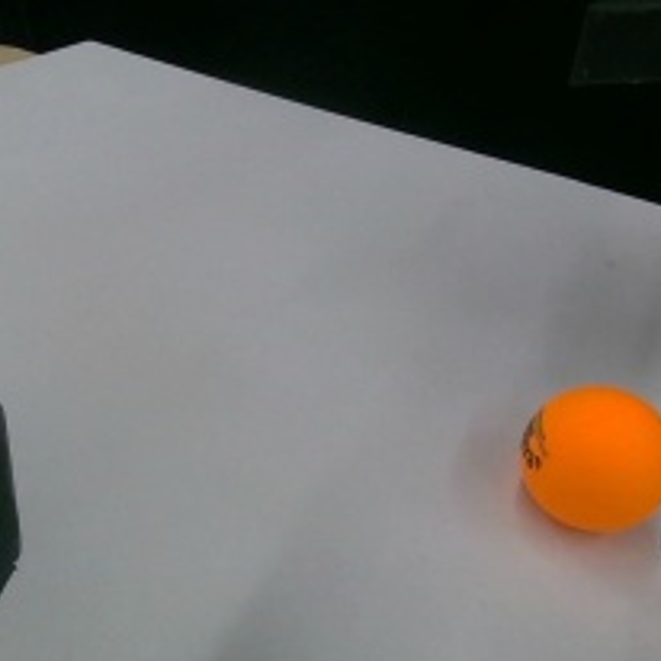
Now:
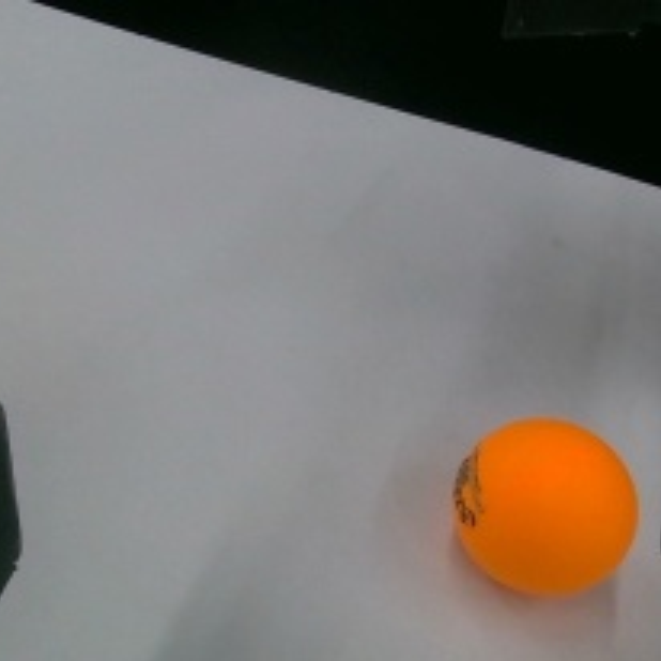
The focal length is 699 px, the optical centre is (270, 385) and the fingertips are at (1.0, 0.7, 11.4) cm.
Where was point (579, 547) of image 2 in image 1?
[628, 490]
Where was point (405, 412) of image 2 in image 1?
[477, 392]
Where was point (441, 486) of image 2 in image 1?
[509, 449]
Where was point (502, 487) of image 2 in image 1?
[563, 437]
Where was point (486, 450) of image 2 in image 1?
[550, 409]
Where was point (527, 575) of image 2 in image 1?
[582, 513]
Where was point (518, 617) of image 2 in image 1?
[573, 551]
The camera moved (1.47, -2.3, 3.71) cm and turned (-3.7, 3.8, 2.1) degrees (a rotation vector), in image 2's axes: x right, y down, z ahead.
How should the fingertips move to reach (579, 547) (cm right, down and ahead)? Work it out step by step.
Same point in image 1: (628, 490)
Lens distortion: small
Without the rotation = (628, 490) rotated by (3.7, -3.8, -2.1) degrees = (572, 430)
Disparity in y = 430 − 547 = -117 px
Pixels from centre = 430 − 385 = 45 px
Depth = (focal length × move down − pixels from centre × move ahead) / disparity = (699 × (-2.3) − 45 × 3.71) / (-117) = (-1607.7 − 166.95) / (-117) = -1774.65 / (-117) = 15.2 cm
Right of the camera = (x − centre x) × depth / focal length = (579 − 270) × 15.2 / 699 = 6.7 cm
Down from the camera = (y − centre y) × depth / focal length = (547 − 385) × 15.2 / 699 = 3.5 cm
From the fingertips = (right, down, depth) − fingertips = (6.7, 3.5, 15.2) − (1.0, 0.7, 11.4) = (5.7, 2.8, 3.8) cm
If I closed now, would that point be between the fingertips? no
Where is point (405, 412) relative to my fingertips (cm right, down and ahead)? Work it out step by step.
Same point in image 1: (477, 392)
Lens distortion: small
Without the rotation = (477, 392) rotated by (3.7, -3.8, -2.1) degrees = (427, 340)
Disparity in y = 340 − 412 = -72 px
Pixels from centre = 340 − 385 = -45 px
Depth = (focal length × move down − pixels from centre × move ahead) / disparity = (699 × (-2.3) − (-45) × 3.71) / (-72) = (-1607.7 − (-166.95)) / (-72) = -1440.75 / (-72) = 20.0 cm
Right of the camera = (x − centre x) × depth / focal length = (405 − 270) × 20.0 / 699 = 3.9 cm
Down from the camera = (y − centre y) × depth / focal length = (412 − 385) × 20.0 / 699 = 0.8 cm
From the fingertips = (right, down, depth) − fingertips = (3.9, 0.8, 20.0) − (1.0, 0.7, 11.4) = (2.9, 0.1, 8.6) cm
If I closed now, would that point be between the fingertips? no
